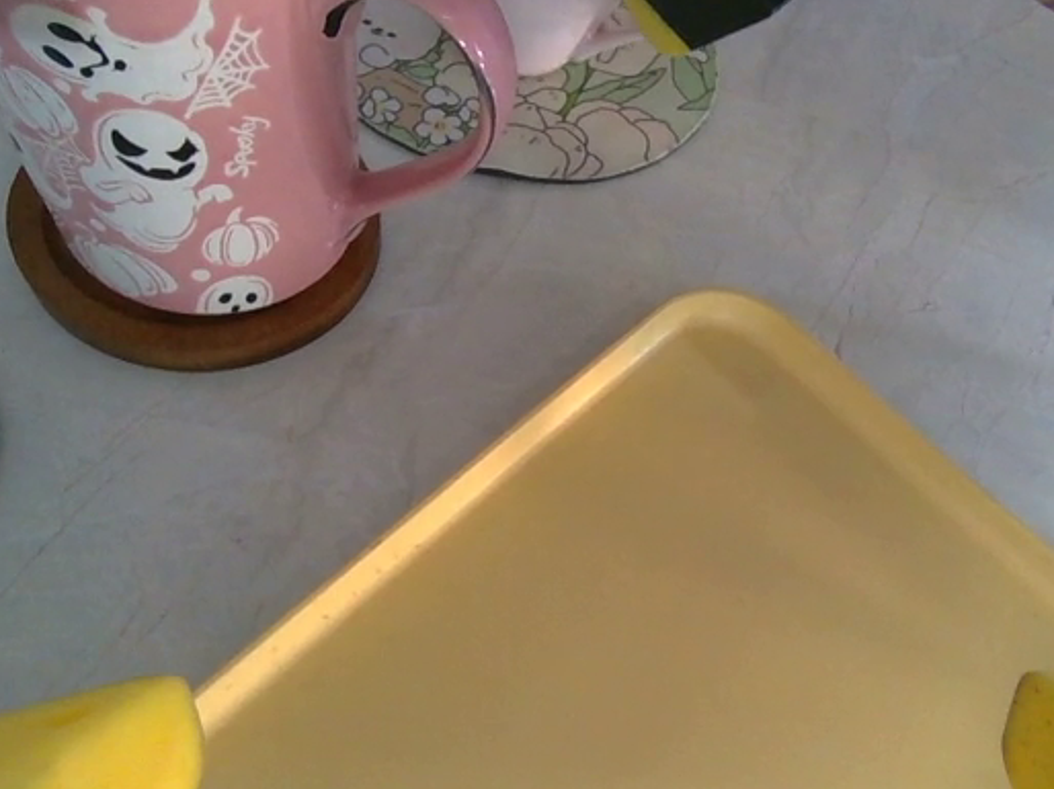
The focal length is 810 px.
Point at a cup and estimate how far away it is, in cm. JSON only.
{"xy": [167, 66], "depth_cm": 15.9}
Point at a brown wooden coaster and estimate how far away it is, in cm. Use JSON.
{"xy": [148, 337], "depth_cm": 23.2}
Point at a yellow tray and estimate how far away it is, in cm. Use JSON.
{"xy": [696, 650], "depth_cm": 23.2}
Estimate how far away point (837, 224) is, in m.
0.331
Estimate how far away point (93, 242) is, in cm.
20.9
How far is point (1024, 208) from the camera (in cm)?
36.4
